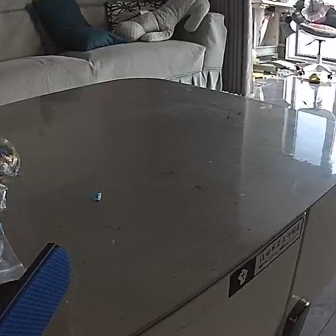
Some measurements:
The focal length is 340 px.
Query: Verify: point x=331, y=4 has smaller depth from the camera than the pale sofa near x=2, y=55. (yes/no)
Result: No
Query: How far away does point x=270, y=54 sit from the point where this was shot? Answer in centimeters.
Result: 343.0 cm
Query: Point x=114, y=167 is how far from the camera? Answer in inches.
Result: 15.9 in
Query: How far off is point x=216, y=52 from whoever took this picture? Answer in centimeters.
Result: 195.7 cm
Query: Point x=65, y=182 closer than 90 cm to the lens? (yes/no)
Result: Yes
